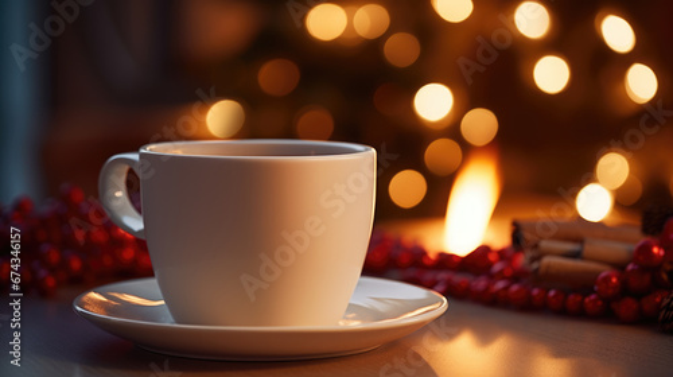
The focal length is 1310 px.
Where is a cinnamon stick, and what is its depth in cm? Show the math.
Pixel: (586, 251)
Opposite edges: (528, 248), (631, 252)
Span in the image = √((631 − 528)² + (252 − 248)²) = 103 px
True span ≈ 5.2 cm
Distance = focal length × true span ÷ span in the image = 1310 × 5.2 ÷ 103 = 66.1 cm
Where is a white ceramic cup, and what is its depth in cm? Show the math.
Pixel: (249, 226)
Opposite edges: (104, 205), (368, 240)
Span in the image = √((368 − 104)² + (240 − 205)²) = 266 px
True span ≈ 10.9 cm
Distance = focal length × true span ÷ span in the image = 1310 × 10.9 ÷ 266 = 53.7 cm
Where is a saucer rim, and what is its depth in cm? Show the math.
Pixel: (275, 330)
Opposite edges: (76, 311), (444, 311)
Span in the image = 444 − 76 = 368 px
True span ≈ 15.1 cm
Distance = focal length × true span ÷ span in the image = 1310 × 15.1 ÷ 368 = 53.8 cm
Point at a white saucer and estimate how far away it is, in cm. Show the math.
Pixel: (261, 342)
Opposite edges: (81, 315), (444, 310)
Span in the image = √((444 − 81)² + (315 − 310)²) = 363 px
True span ≈ 14.4 cm
Distance = focal length × true span ÷ span in the image = 1310 × 14.4 ÷ 363 = 52.0 cm
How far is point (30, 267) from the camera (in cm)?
67.8
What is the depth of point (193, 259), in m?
0.534
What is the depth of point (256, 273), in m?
0.530
